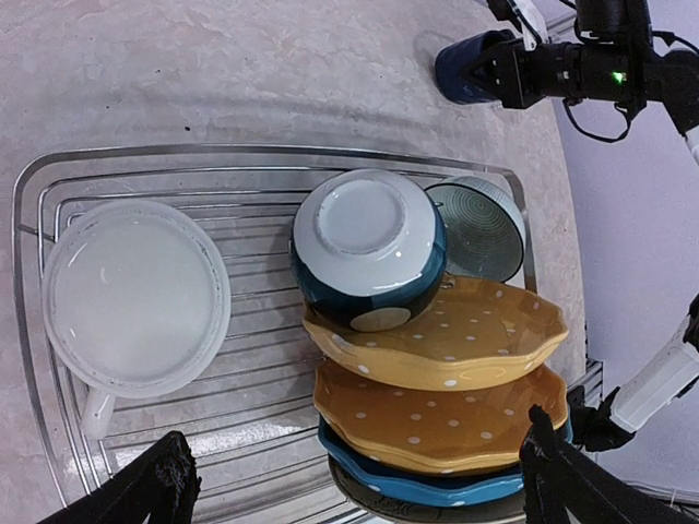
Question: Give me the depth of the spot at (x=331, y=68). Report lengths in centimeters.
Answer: approximately 37.7 cm

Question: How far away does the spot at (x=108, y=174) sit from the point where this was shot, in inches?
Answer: approximately 10.1 in

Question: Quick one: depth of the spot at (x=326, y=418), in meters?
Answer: approximately 0.242 m

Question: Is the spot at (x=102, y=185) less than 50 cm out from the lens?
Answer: yes

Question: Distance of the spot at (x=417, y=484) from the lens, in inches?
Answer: approximately 7.5 in

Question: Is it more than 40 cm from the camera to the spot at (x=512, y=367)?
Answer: no

